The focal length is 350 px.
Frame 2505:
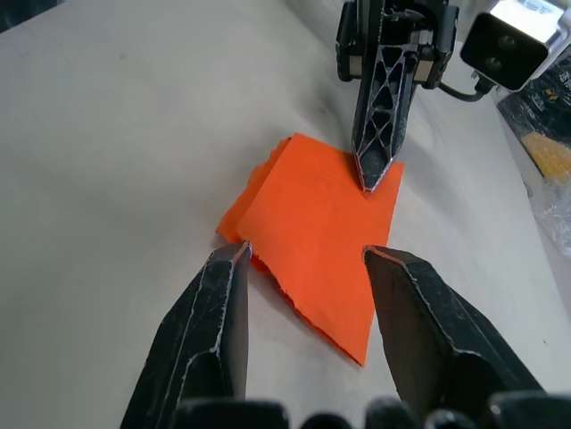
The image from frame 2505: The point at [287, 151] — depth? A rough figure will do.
16 centimetres.
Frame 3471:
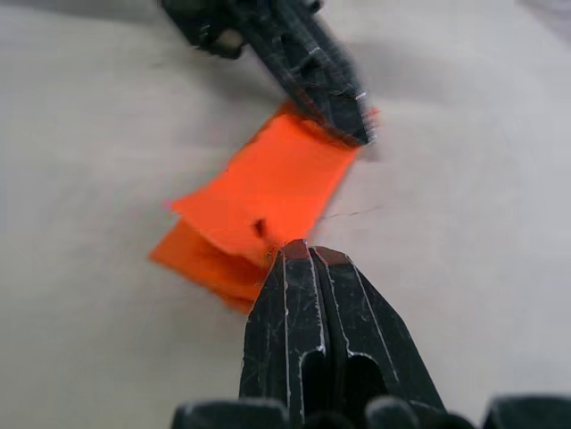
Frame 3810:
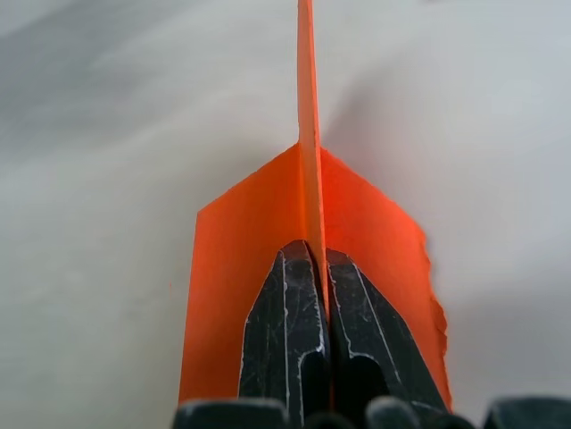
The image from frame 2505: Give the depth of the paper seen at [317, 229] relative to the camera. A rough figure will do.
About 15 centimetres from the camera.
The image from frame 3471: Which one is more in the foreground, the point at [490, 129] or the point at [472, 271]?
The point at [472, 271].
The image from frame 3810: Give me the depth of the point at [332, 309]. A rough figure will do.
7 centimetres or so.
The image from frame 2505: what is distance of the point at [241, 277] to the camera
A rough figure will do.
Close to 8 centimetres.
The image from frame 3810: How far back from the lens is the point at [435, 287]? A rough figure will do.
12 centimetres or so.
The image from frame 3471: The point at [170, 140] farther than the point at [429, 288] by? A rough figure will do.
Something like 2 centimetres.
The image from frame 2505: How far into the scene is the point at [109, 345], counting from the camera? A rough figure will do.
About 9 centimetres.
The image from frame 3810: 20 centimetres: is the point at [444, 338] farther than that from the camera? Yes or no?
no
